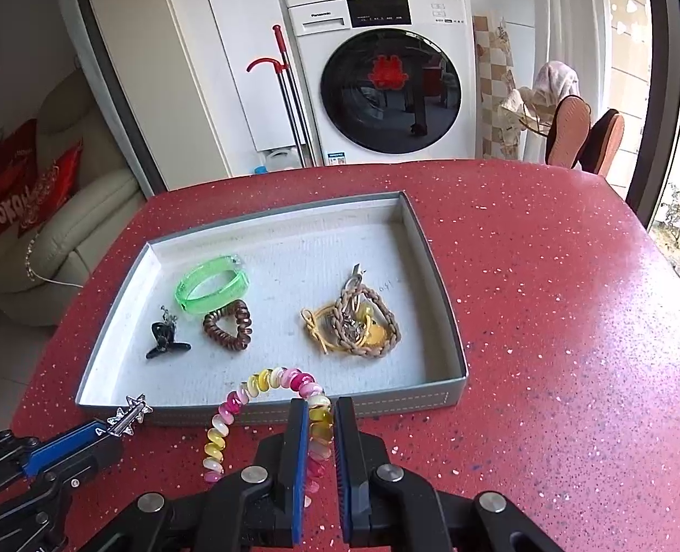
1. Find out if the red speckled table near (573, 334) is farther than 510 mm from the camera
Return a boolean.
false
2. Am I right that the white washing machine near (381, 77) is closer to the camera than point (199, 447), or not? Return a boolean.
false
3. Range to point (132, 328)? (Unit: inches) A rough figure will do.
Close to 11 in.
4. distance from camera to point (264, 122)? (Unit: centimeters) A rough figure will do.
The camera is 121 cm from point (264, 122).
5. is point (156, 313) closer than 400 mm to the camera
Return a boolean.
true
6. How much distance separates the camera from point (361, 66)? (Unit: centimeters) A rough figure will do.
About 101 cm from the camera.
